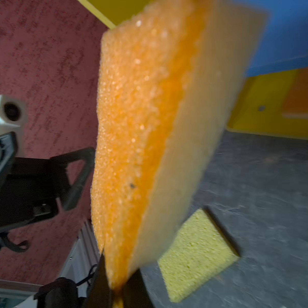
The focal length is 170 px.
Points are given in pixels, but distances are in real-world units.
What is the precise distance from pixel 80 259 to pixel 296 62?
662mm

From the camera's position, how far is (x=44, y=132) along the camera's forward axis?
1.599ft

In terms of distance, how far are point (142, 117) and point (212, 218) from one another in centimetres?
29.1

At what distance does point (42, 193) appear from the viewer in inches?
7.26

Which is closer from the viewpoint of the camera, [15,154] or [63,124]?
[15,154]

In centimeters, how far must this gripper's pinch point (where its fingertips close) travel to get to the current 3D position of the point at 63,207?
12.3

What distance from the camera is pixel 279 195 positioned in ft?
0.86

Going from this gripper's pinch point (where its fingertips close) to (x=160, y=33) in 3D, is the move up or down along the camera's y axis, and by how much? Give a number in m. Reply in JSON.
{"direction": "up", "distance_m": 0.079}

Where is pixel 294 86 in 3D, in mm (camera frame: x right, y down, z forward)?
(174, -81, 267)

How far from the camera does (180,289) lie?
0.922ft

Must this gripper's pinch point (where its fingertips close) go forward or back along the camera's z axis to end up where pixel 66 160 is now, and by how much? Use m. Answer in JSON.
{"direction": "forward", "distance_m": 0.093}

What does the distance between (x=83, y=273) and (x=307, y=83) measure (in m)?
0.63

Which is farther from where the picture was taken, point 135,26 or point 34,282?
point 34,282

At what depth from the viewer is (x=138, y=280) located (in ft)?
0.22

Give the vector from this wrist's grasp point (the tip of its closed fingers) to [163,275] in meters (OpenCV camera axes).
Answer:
(0.035, 0.145, 0.218)

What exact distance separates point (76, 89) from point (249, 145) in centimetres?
48.2

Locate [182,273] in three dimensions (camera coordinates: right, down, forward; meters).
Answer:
(0.040, 0.174, 0.290)

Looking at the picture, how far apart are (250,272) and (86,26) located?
25.80 inches

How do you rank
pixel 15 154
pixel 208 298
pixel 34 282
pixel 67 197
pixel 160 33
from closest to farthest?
1. pixel 160 33
2. pixel 15 154
3. pixel 67 197
4. pixel 208 298
5. pixel 34 282

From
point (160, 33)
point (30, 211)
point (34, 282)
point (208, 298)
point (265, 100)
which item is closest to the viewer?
point (160, 33)

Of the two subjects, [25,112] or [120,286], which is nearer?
[120,286]

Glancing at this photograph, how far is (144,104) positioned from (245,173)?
0.932ft

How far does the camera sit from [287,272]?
0.748 feet

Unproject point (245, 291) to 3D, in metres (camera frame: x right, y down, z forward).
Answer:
(0.106, 0.155, 0.244)

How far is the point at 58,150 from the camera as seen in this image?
20.51 inches

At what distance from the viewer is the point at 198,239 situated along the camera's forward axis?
0.964 ft

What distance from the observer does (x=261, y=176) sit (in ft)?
0.93
